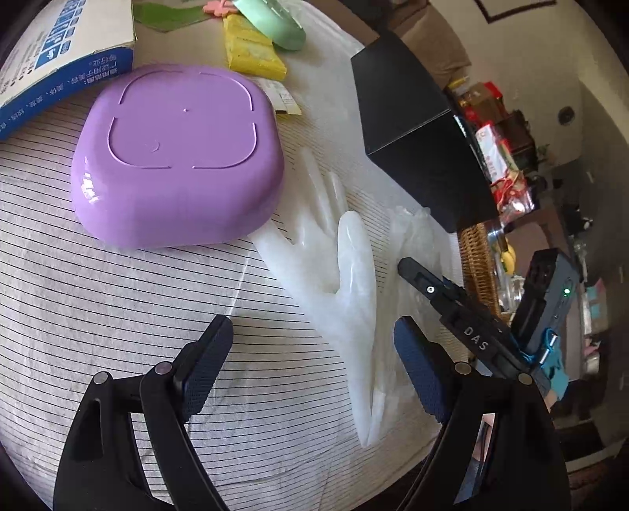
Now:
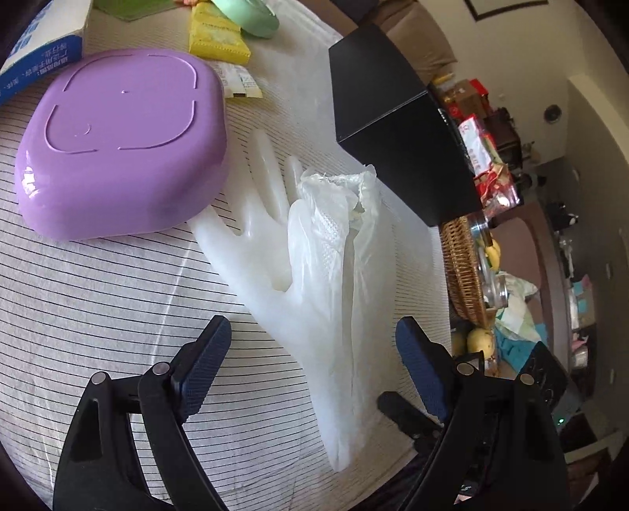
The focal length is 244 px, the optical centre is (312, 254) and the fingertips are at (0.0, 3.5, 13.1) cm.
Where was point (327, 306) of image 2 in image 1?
[369, 307]
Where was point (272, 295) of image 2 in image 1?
[323, 297]
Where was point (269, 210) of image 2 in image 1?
[318, 222]
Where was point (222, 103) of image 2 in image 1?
[275, 125]
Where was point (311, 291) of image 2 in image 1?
[357, 294]
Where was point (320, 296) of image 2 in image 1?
[364, 298]
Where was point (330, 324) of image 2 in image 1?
[371, 323]
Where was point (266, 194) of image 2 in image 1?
[315, 208]
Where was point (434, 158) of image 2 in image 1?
[455, 170]
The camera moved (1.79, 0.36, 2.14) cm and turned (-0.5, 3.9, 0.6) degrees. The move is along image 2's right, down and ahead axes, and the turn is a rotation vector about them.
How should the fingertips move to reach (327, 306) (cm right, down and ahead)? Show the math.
In image 1: (369, 307)
Lens distortion: too large to triangulate
Depth by eye ≈ 13.8 cm
Right of the camera = (x - centre x) × depth / focal length = (327 - 312) × 13.8 / 244 = 0.8 cm
Down from the camera = (y - centre y) × depth / focal length = (306 - 254) × 13.8 / 244 = 2.9 cm
From the fingertips = (right, down, depth) - fingertips = (0.8, 2.9, 13.8) - (0.0, 3.5, 13.1) = (0.8, -0.6, 0.7) cm
Is that point where the fingertips would close? maybe
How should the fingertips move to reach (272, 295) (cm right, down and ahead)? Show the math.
In image 1: (323, 297)
Lens distortion: small
Without the rotation = (323, 297) rotated by (0.5, -3.9, -0.6) degrees = (307, 295)
Disparity in x = 307 - 272 = 35 px
Pixels from centre = 307 - 312 = -5 px
Depth = (focal length × move right - pixels from centre × move ahead) / disparity = (244 × 1.79 - (-5) × 2.14) / 35 = (436.76 - (-10.7)) / 35 = 447.46 / 35 = 12.8 cm
Right of the camera = (x - centre x) × depth / focal length = (272 - 312) × 12.8 / 244 = -2.1 cm
Down from the camera = (y - centre y) × depth / focal length = (295 - 254) × 12.8 / 244 = 2.2 cm
From the fingertips = (right, down, depth) - fingertips = (-2.1, 2.2, 12.8) - (0.0, 3.5, 13.1) = (-2.1, -1.3, -0.3) cm
Is that point where the fingertips would close? maybe
